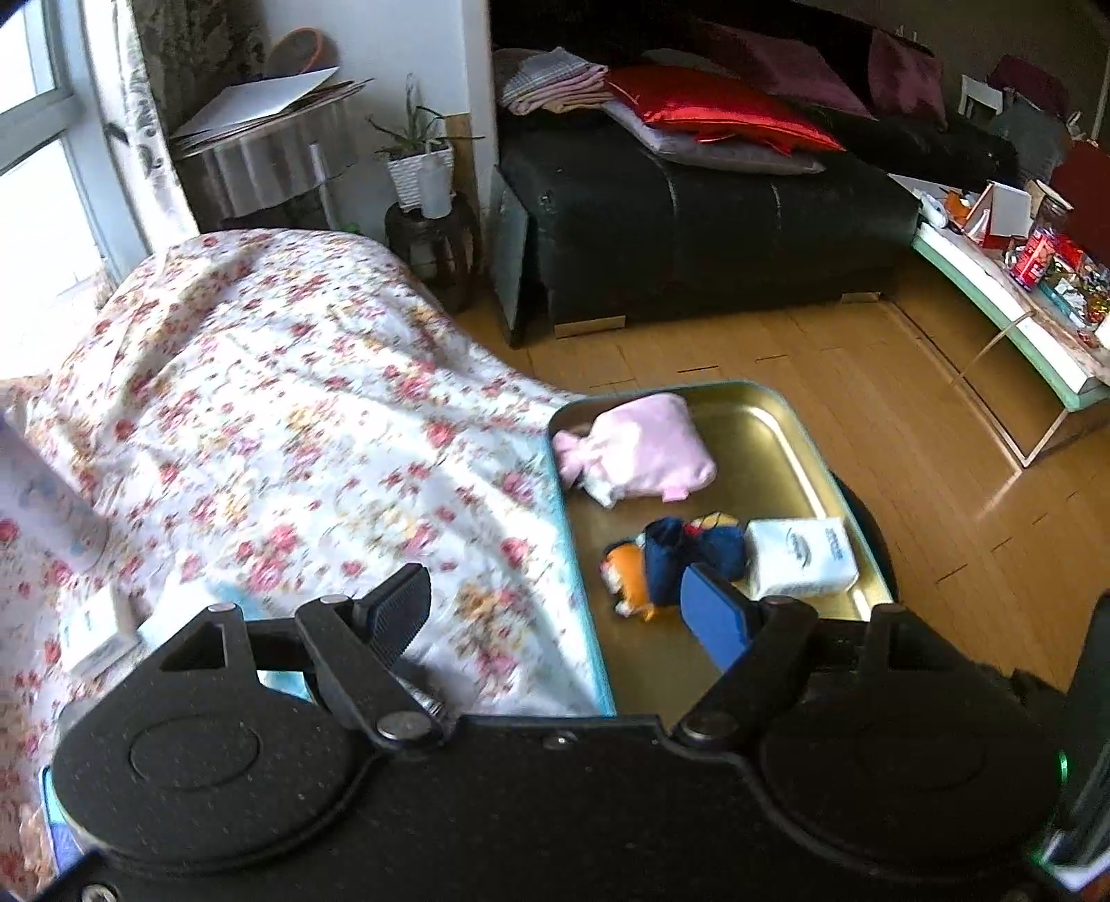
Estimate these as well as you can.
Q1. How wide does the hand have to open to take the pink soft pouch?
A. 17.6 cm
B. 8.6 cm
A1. B.

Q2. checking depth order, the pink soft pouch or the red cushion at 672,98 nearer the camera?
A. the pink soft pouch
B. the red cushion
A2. A.

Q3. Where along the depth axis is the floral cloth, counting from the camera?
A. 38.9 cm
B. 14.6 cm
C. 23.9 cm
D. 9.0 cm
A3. A.

